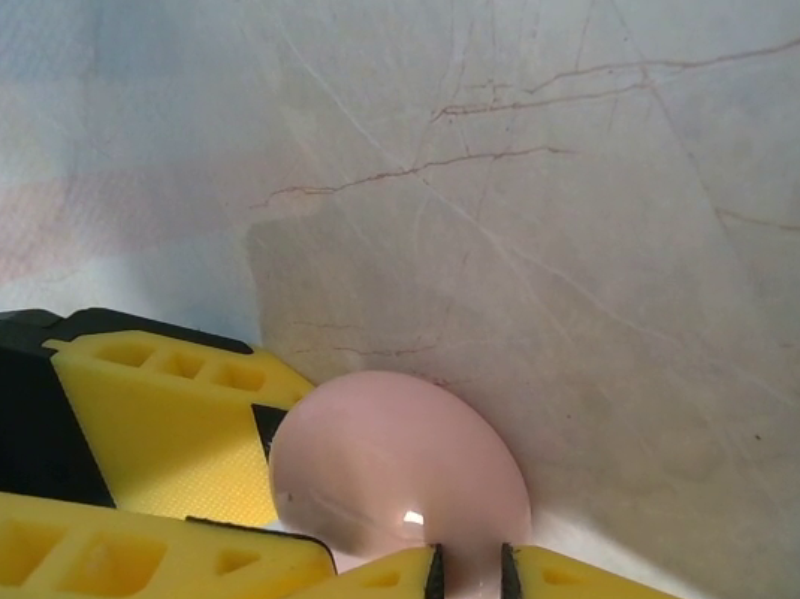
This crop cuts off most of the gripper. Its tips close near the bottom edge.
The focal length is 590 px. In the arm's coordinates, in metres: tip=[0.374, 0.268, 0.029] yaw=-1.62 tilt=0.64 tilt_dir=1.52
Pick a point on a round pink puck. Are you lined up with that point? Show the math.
Round pink puck: pixel (395, 465)
Going straight down, the gripper lands at: (477, 570)
Error right in the picture ≈ -0.015 m
Error up in the picture ≈ 0.015 m
Picture right, in the arm's axes = (cos(yaw), sin(yaw)) = (cos(-1.62), sin(-1.62)) = (-0.049, -0.999)
Picture up, in the arm's axes = (-sin(yaw), cos(yaw)) = (0.999, -0.049)
Move = error right × picture right + error up × picture up = -0.015 × (-0.049, -0.999) + 0.015 × (0.999, -0.049) = (0.016, 0.014) m
New position = tip + move = (0.374, 0.268) + (0.016, 0.014) = (0.390, 0.282) m
Length of the move = √(0.016² + 0.014²) = 0.021 m
Lined up (within 0.02 m)? 0.021 ≥ 0.02, so no
